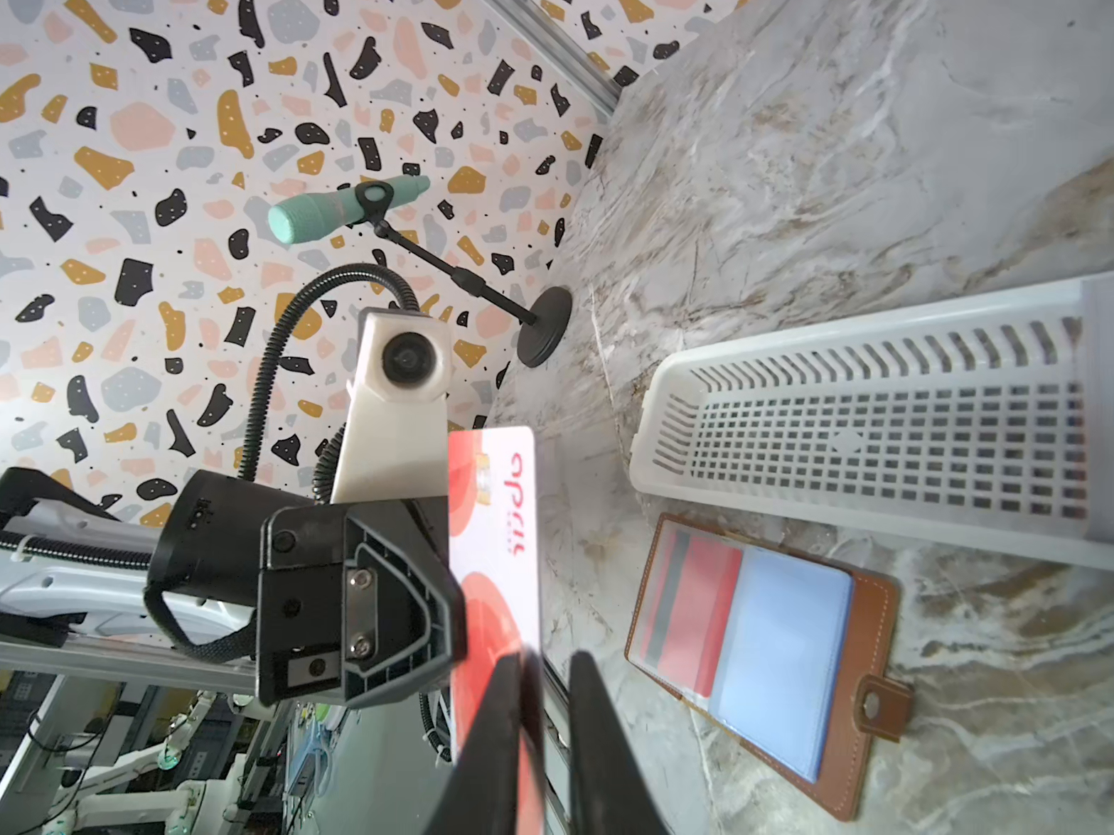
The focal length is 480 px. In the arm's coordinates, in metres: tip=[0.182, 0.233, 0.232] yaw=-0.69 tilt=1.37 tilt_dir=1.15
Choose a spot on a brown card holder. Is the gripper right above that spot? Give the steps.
Brown card holder: at (758, 631)
Going straight down, the gripper lands at: (976, 785)
Offset right in the picture ≈ -0.065 m
Offset up in the picture ≈ 0.073 m
Picture right, in the arm's axes = (cos(yaw), sin(yaw)) = (cos(-0.69), sin(-0.69)) = (0.771, -0.637)
Picture up, in the arm's axes = (-sin(yaw), cos(yaw)) = (0.637, 0.771)
Move = offset right * picture right + offset up * picture up = -0.065 * (0.771, -0.637) + 0.073 * (0.637, 0.771) = (-0.004, 0.098) m
Goal = tip + move = (0.182, 0.233) + (-0.004, 0.098) = (0.178, 0.331) m
Length of the move = sqrt((-0.004)^2 + 0.098^2) = 0.098 m
Lined up (within 0.02 m)? 0.098 >= 0.02, so no
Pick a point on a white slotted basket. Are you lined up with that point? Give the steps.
White slotted basket: at (908, 425)
Going straight down, the gripper lands at: (976, 785)
Offset right in the picture ≈ 0.051 m (measured in the arm's xy plane; from this camera angle, the point appears left of the landing spot)
Offset up in the picture ≈ 0.139 m
Picture right, in the arm's axes = (cos(yaw), sin(yaw)) = (cos(-0.69), sin(-0.69)) = (0.771, -0.637)
Picture up, in the arm's axes = (-sin(yaw), cos(yaw)) = (0.637, 0.771)
Move = offset right * picture right + offset up * picture up = 0.051 * (0.771, -0.637) + 0.139 * (0.637, 0.771) = (0.128, 0.075) m
Goal = tip + move = (0.182, 0.233) + (0.128, 0.075) = (0.310, 0.308) m
Length of the move = sqrt(0.128^2 + 0.075^2) = 0.148 m
Lined up (within 0.02 m)? 0.148 >= 0.02, so no
